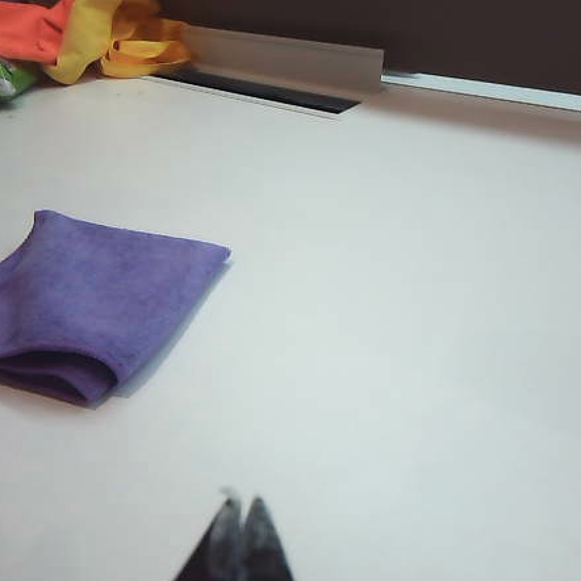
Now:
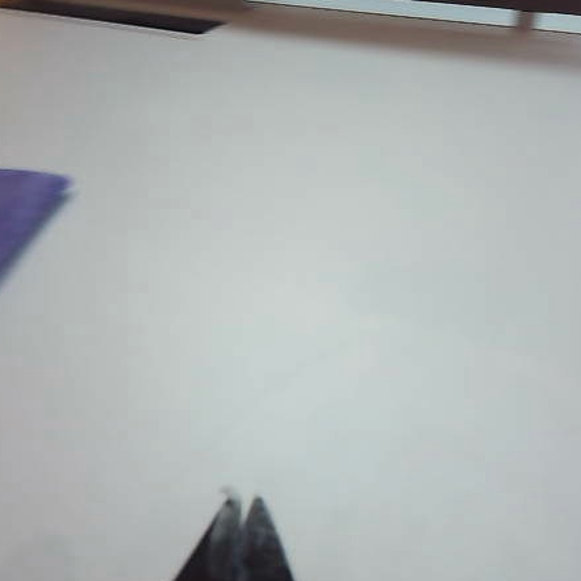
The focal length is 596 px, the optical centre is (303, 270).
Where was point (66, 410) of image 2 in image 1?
[236, 474]
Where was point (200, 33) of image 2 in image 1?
[338, 113]
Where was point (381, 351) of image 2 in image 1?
[531, 455]
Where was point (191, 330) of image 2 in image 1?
[344, 409]
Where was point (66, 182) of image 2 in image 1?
[226, 253]
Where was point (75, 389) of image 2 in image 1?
[243, 454]
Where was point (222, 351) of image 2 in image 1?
[375, 434]
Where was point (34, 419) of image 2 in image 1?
[209, 479]
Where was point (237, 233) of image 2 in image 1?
[382, 316]
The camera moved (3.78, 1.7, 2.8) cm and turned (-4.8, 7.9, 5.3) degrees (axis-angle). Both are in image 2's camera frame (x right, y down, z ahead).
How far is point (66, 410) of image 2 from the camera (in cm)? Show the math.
Same point in image 1: (236, 474)
Lens distortion: small
Corrected for the turn = (236, 474) rotated by (4.8, -7.9, -5.3) degrees = (171, 433)
Shift in x = 171 - 66 = 105 px
Pixels from centre = 171 - 303 = -132 px
Depth = (focal length * move right - pixels from centre * move ahead) / shift = (596 * 3.78 - (-132) * 2.8) / 105 = (2252.88 - (-369.6)) / 105 = 2622.48 / 105 = 25.0 cm
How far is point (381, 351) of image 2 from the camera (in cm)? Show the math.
Same point in image 1: (531, 455)
Lens distortion: small
Corrected for the turn = (531, 455) rotated by (4.8, -7.9, -5.3) degrees = (450, 378)
Shift in x = 450 - 381 = 69 px
Pixels from centre = 450 - 303 = 147 px
Depth = (focal length * move right - pixels from centre * move ahead) / shift = (596 * 3.78 - 147 * 2.8) / 69 = (2252.88 - 411.6) / 69 = 1841.28 / 69 = 26.7 cm
